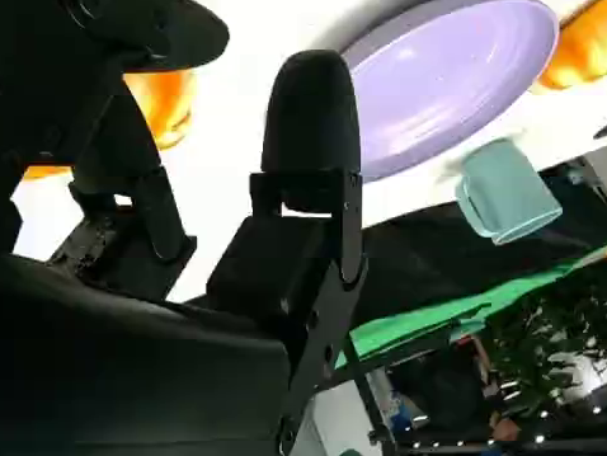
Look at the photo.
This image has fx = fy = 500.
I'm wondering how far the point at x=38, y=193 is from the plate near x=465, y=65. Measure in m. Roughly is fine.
Around 0.29 m
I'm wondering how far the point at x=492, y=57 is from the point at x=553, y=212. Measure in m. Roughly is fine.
Around 0.22 m
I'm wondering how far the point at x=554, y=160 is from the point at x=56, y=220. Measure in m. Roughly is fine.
Around 0.63 m
